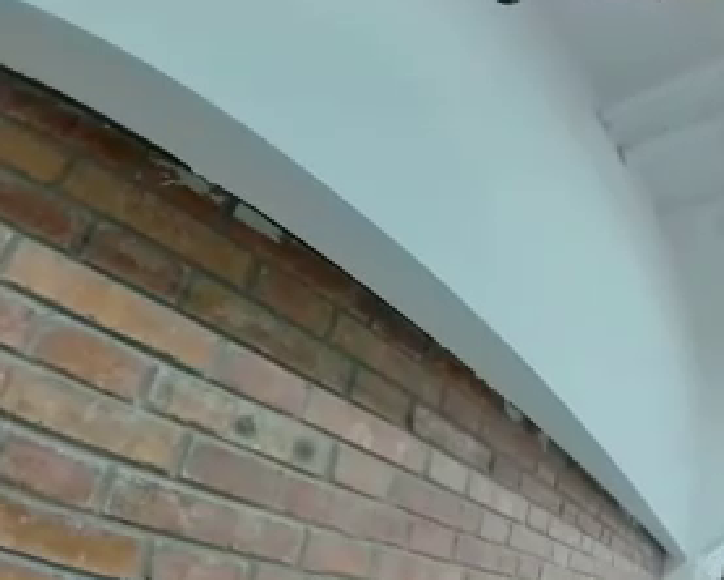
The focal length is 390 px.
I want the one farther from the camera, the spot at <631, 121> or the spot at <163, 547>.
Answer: In this photo, of the spot at <631, 121> and the spot at <163, 547>, the more distant one is the spot at <631, 121>.
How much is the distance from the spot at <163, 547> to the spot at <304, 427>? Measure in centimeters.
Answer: The vector from the spot at <163, 547> to the spot at <304, 427> has a length of 21.4 cm.
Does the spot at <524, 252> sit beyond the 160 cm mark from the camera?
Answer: no
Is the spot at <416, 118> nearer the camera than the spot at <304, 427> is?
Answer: no
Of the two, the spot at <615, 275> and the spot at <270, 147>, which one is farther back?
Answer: From the camera's viewpoint, the farther of the spot at <615, 275> and the spot at <270, 147> is the spot at <615, 275>.
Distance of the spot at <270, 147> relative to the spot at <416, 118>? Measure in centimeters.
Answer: The distance from the spot at <416, 118> to the spot at <270, 147> is 25.2 cm.
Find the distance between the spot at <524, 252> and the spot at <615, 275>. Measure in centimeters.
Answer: The segment joining the spot at <524, 252> and the spot at <615, 275> has a length of 56.8 cm.
